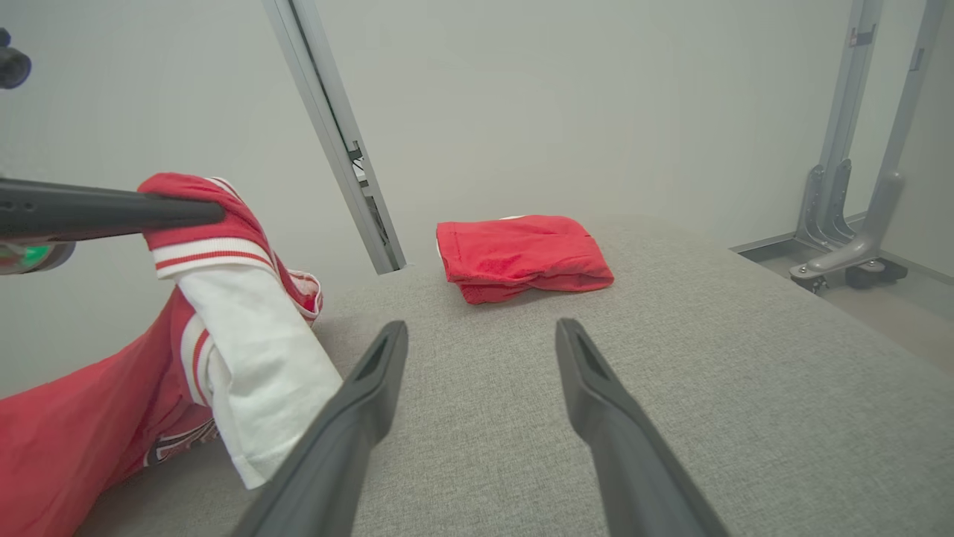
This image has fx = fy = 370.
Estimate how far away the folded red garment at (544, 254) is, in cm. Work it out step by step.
True size ≈ 14.6 cm
Opposite edges: (444, 264), (600, 250)
Size in the image = √((600 − 444)² + (264 − 250)²) = 157 px
Depth = focal length × true size ÷ size in the image = 370 × 14.6 ÷ 157 = 34.4 cm
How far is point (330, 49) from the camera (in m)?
0.620
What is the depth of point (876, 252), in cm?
71.3
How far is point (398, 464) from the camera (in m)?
0.220
